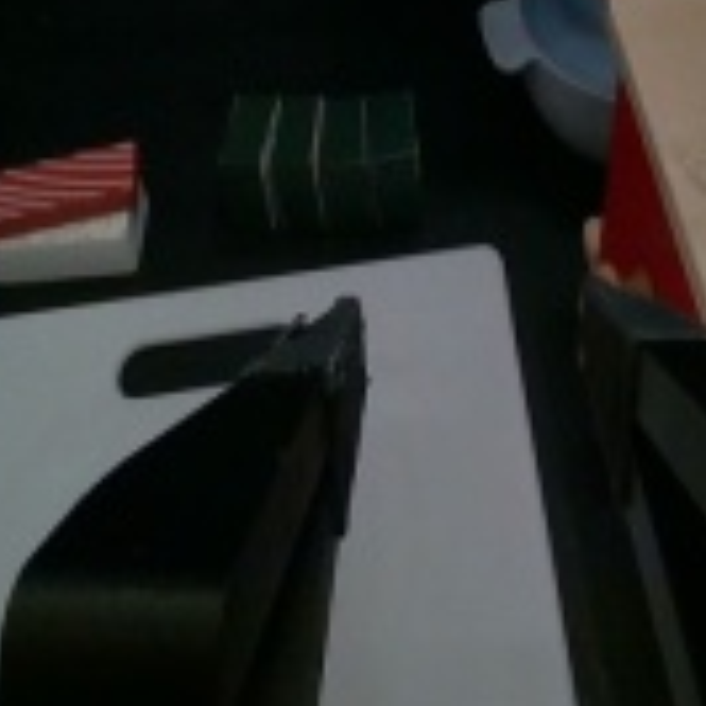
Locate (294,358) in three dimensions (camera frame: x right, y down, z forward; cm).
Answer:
(-0.8, 0.0, 11.8)

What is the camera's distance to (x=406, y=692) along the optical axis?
28.4cm

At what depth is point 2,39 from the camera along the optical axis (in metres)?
0.487

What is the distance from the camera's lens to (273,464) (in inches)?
3.63

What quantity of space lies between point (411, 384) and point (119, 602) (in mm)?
266

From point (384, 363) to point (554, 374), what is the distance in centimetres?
6.9

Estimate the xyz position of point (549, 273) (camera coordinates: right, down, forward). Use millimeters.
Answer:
(85, -26, 354)

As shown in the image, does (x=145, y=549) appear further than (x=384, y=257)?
No

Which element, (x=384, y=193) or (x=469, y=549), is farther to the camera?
(x=384, y=193)

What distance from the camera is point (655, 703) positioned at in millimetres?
269

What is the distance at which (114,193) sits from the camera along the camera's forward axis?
37.8cm

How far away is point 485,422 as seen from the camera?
326 mm

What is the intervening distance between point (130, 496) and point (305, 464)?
2.3cm

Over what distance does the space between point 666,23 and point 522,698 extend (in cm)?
17.3

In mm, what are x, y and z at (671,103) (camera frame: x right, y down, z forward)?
(98, -57, 244)

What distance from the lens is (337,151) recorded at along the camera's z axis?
14.35 inches

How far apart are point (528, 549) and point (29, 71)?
0.342 metres

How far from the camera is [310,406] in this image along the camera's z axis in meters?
0.106

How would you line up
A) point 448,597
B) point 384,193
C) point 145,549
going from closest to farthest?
point 145,549, point 448,597, point 384,193

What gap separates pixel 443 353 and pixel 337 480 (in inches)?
8.69

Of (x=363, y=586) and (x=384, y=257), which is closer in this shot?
(x=363, y=586)

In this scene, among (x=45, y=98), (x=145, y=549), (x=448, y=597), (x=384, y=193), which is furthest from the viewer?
(x=45, y=98)

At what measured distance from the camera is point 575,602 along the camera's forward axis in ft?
0.946
